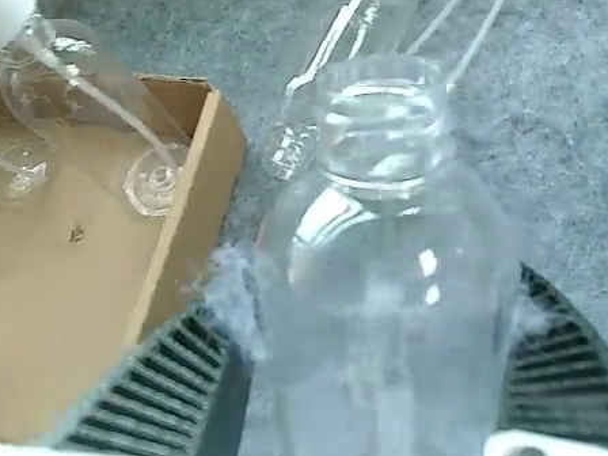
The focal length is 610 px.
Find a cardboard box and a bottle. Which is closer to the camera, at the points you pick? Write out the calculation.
Cardboard box: at (54, 304), depth ≈ 26.4 cm
Bottle: at (64, 84), depth ≈ 20.4 cm
Compare the depths: 20.4 < 26.4
Closer: bottle
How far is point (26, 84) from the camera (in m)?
0.20
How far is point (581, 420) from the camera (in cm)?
8.5
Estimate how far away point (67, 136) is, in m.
0.22
